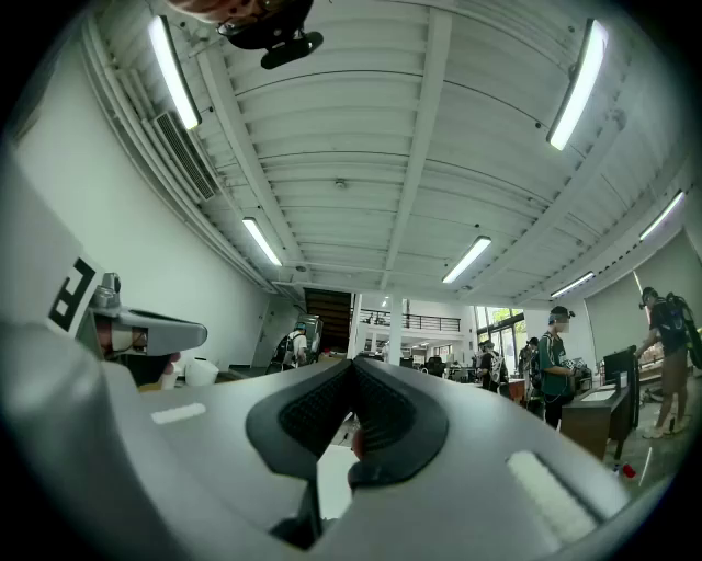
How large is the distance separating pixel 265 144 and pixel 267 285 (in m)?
3.186

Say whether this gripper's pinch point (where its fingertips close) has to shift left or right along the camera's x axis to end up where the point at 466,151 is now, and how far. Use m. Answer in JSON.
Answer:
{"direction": "right", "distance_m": 0.999}

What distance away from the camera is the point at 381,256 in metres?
2.757

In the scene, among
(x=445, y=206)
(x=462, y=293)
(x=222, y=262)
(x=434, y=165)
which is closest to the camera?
(x=434, y=165)

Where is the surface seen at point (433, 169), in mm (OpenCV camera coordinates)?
(754, -1023, 1322)

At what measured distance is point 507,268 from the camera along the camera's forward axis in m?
2.389

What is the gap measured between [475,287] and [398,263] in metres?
1.663

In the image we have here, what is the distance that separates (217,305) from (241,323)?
89.3 cm

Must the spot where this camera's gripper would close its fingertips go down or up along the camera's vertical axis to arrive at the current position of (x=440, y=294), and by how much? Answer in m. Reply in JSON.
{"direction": "down", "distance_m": 0.346}

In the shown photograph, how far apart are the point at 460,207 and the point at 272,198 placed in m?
2.245

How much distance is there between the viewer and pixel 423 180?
1449 millimetres

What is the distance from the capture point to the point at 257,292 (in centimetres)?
395.9

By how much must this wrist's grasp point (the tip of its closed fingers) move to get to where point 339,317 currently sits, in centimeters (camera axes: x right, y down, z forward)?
(-39.9, 104.6, 426.4)

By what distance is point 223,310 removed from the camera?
9.385ft

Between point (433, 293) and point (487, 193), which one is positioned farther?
point (433, 293)

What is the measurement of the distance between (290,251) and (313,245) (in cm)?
41.8

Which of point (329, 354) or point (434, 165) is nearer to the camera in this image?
point (434, 165)

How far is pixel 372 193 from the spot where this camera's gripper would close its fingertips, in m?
1.877

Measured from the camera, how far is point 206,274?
2458 millimetres

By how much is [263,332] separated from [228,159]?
4.285 meters

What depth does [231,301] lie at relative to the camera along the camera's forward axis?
3.108 metres

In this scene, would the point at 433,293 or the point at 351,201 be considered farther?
the point at 433,293

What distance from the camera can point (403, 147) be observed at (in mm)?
1204

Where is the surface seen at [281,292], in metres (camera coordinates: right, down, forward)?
(-1.972, 0.417, 4.227)

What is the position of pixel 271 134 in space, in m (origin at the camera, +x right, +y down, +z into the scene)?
(-0.780, -1.340, 1.166)

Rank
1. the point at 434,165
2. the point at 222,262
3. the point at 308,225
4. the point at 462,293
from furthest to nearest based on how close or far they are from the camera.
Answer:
the point at 462,293
the point at 222,262
the point at 308,225
the point at 434,165

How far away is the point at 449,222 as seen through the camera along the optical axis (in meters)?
1.855
